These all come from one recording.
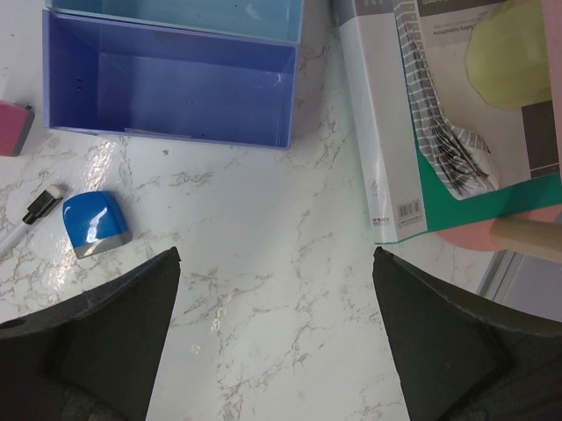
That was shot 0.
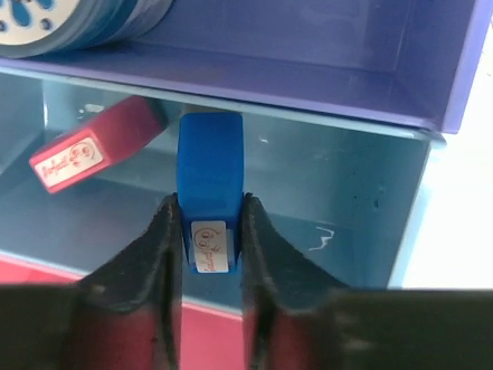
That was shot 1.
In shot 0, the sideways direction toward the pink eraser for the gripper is left.
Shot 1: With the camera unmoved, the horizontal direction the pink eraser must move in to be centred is right.
